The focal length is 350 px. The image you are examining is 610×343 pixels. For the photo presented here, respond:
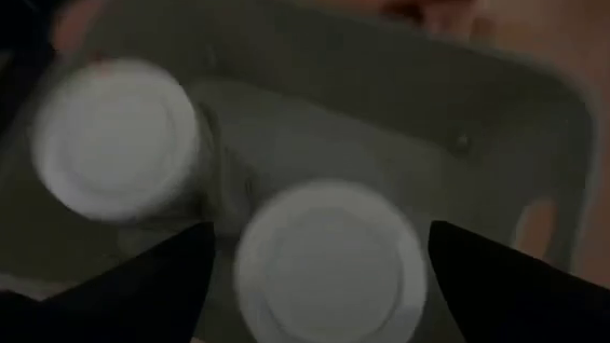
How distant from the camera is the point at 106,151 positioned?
8.6cm

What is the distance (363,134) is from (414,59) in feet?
0.19

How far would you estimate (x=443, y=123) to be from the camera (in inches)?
6.85

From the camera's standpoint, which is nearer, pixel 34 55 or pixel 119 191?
pixel 119 191

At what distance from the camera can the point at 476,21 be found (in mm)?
217

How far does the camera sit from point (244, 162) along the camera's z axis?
196mm

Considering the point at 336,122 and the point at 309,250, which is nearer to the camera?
the point at 309,250

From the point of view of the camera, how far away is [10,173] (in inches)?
5.36

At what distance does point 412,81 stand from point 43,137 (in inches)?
5.45

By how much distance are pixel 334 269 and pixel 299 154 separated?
0.12 metres

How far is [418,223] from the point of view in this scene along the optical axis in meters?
0.18

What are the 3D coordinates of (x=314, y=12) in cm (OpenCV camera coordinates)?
(0.4, -6.6, 14.5)

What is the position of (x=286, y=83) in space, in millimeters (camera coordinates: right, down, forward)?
(-10, -49, 195)

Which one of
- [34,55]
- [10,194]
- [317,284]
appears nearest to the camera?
[317,284]

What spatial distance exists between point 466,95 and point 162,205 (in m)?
0.13

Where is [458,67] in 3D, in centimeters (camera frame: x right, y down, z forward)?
(6.1, -4.2, 14.2)

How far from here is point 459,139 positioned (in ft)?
0.59

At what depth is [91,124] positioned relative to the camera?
3.42 inches

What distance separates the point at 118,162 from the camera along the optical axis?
3.35 inches

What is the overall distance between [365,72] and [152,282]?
0.13 meters

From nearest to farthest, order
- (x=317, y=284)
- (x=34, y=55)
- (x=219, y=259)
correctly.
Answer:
(x=317, y=284) < (x=219, y=259) < (x=34, y=55)

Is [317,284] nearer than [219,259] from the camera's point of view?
Yes
